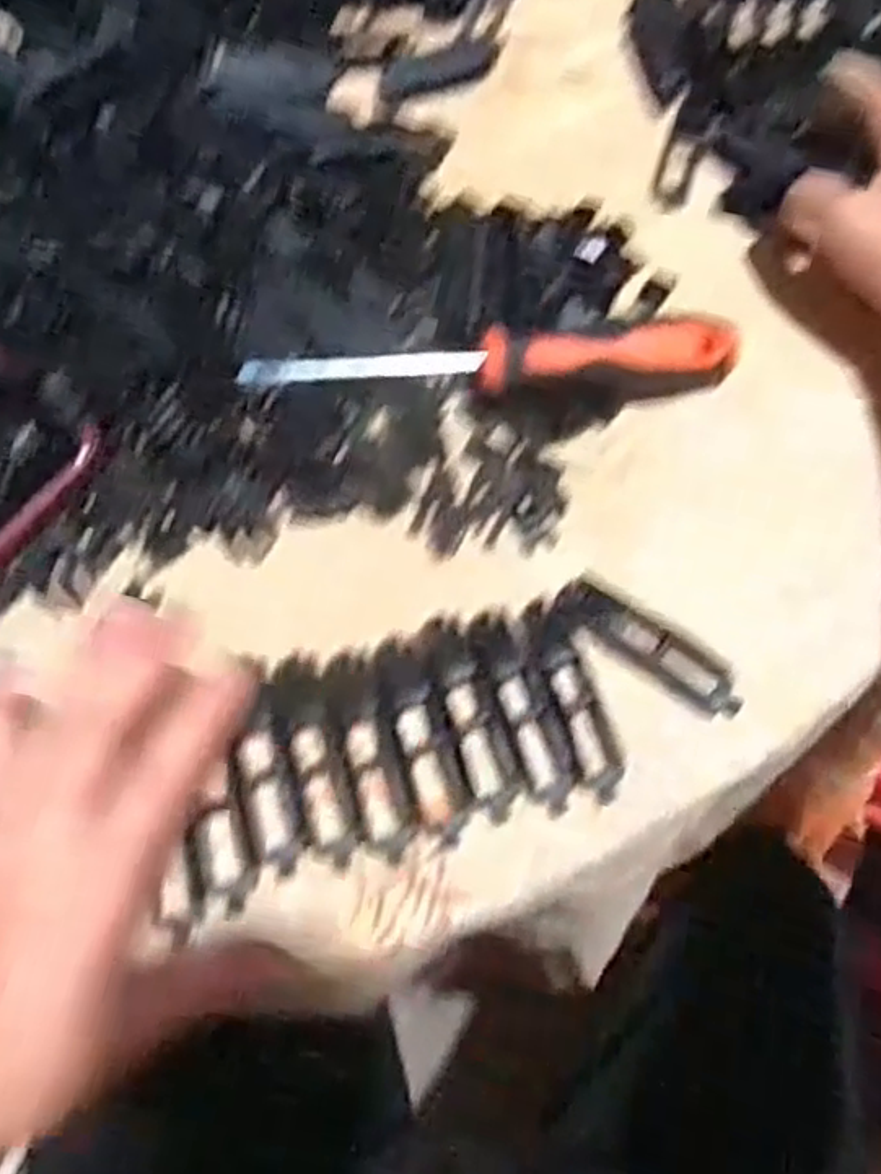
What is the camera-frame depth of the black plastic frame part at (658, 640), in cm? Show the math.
Opposite edges: (560, 590), (740, 705)
Actual size across the view ≈ 8.2 cm
Size in pixels = √((740 − 560)² + (705 − 590)²) = 214 px
Focal length ≈ 1020 px
Distance from the camera = focal length × actual size / size in pixels = 1020 × 8.2 / 214 = 39.1 cm
